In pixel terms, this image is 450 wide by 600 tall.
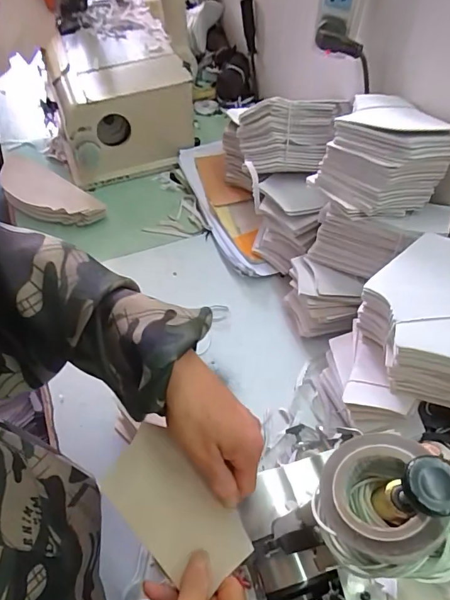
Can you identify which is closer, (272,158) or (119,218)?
(272,158)

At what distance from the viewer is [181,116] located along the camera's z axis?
78.6 centimetres

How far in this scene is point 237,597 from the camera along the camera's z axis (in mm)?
281

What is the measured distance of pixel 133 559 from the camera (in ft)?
1.440

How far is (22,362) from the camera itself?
381 millimetres

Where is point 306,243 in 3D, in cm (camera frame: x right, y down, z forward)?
(11.4, -6.9, 63.7)

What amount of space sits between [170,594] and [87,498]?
147 millimetres

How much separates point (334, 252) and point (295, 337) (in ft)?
0.437

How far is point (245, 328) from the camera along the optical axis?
63.9 cm

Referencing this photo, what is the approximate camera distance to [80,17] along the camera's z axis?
0.843m

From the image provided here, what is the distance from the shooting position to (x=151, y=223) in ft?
2.510

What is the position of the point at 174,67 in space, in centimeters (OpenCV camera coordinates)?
(-8.9, -36.8, 77.6)

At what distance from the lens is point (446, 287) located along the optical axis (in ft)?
1.416

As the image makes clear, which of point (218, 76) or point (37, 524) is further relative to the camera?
point (218, 76)

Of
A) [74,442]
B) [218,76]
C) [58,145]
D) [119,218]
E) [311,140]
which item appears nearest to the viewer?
[74,442]

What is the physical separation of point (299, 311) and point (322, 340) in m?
0.053

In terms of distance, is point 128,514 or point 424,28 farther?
point 424,28

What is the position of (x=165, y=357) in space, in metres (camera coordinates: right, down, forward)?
(-0.042, 0.044, 0.285)

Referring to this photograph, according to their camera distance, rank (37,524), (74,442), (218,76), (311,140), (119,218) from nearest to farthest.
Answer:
(37,524)
(74,442)
(311,140)
(119,218)
(218,76)

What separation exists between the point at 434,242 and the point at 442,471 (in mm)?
365

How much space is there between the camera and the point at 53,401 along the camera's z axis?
21.73 inches

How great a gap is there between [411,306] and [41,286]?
0.343m

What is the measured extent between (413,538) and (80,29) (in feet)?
3.112
